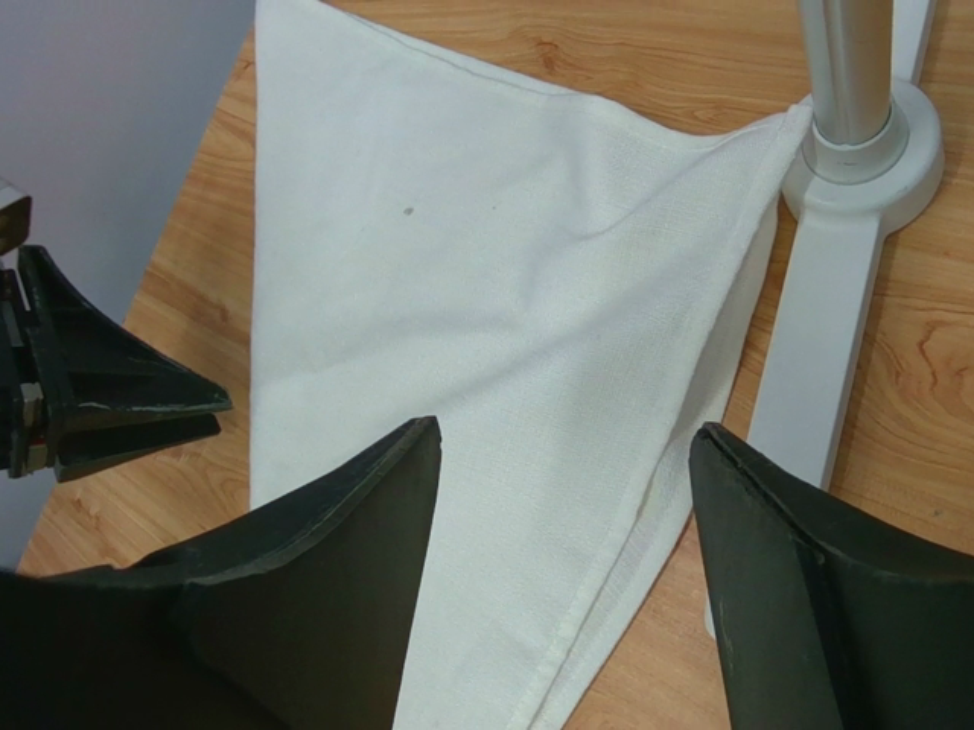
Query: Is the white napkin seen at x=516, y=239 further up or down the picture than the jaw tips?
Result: up
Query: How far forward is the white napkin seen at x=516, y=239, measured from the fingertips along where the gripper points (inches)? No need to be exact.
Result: 7
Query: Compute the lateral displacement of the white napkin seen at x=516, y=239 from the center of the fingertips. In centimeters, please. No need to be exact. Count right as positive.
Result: -2
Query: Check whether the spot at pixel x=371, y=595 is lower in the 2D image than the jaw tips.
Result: yes
